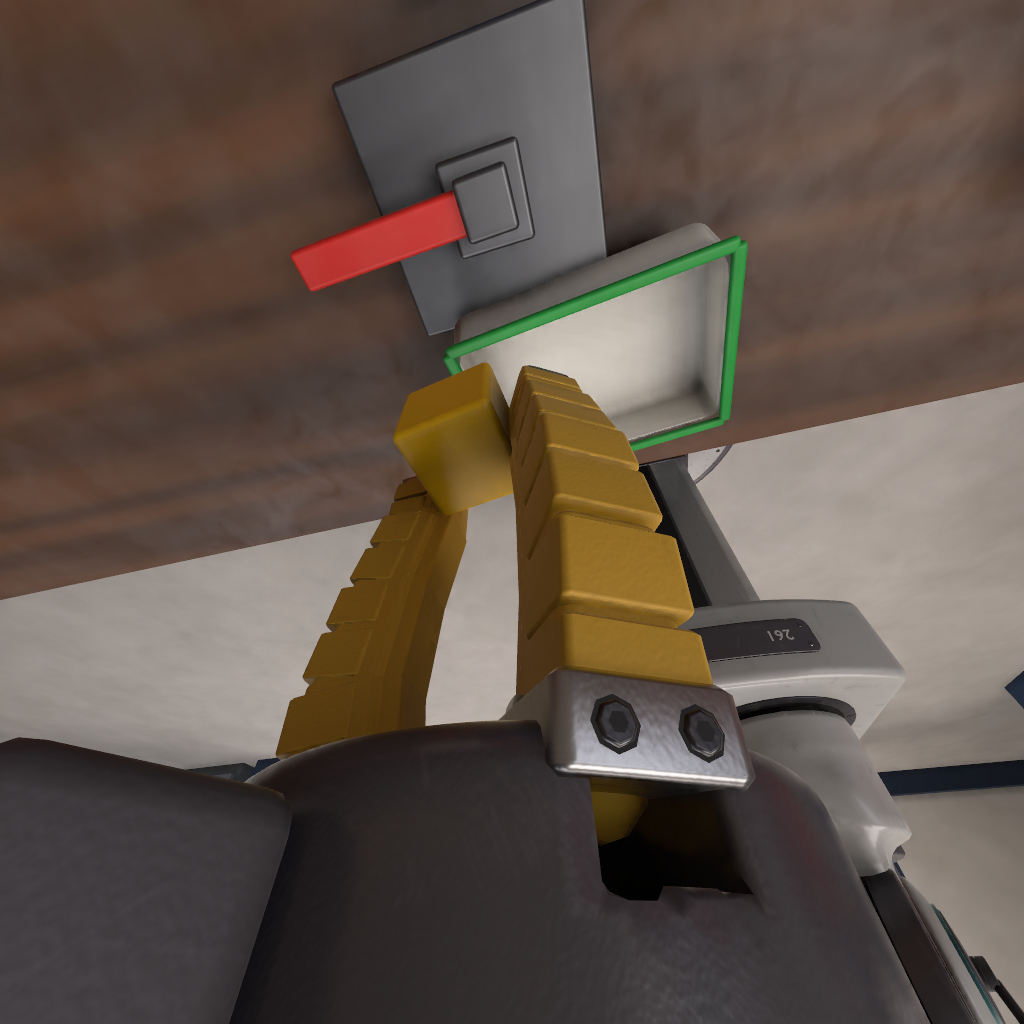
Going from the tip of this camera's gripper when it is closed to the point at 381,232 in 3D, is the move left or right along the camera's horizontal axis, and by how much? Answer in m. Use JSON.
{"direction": "left", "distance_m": 0.054}

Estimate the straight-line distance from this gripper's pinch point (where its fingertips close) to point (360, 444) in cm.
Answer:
18.7

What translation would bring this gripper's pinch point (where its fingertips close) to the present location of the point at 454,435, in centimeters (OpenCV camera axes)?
(-1.5, -0.8, -3.5)

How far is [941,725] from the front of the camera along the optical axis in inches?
110.03

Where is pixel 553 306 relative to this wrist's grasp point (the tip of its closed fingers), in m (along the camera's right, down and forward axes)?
(0.018, -0.078, 0.039)

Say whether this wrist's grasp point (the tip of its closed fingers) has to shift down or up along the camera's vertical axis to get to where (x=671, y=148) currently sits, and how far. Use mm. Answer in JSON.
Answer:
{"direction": "up", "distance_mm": 154}

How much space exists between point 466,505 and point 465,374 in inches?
1.49

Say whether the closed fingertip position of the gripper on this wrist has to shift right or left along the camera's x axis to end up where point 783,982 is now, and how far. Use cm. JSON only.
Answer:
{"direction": "right", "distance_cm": 1.9}

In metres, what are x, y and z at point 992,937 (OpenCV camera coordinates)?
(3.177, 2.813, 2.730)

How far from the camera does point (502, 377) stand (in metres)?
0.243

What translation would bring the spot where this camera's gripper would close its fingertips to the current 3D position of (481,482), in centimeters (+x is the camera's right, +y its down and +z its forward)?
(-0.9, 0.3, -2.5)

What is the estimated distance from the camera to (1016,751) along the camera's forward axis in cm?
314.6

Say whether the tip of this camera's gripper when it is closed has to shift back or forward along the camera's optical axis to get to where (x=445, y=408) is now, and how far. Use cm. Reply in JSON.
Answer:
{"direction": "back", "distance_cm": 3.5}

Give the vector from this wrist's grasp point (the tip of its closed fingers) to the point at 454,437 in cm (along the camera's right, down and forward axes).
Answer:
(-1.5, -0.8, -3.4)

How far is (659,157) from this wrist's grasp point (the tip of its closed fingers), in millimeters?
173

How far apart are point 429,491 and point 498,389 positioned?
0.118 ft

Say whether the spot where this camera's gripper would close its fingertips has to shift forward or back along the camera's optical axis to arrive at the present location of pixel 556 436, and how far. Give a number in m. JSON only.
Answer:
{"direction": "back", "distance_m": 0.072}

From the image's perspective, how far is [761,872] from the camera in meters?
0.034

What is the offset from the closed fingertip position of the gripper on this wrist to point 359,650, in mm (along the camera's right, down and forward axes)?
(-35, 43, -48)

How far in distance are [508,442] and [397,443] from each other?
1.14 inches
